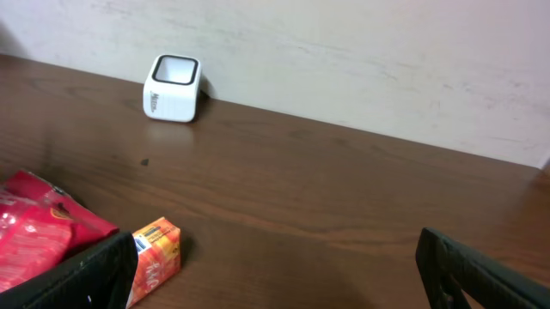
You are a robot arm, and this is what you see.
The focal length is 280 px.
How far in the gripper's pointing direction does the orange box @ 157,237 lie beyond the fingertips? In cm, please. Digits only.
10.1
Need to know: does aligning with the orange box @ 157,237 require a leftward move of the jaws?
Yes.
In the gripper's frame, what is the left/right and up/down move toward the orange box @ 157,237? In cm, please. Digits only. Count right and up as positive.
[-9.2, -8.2]
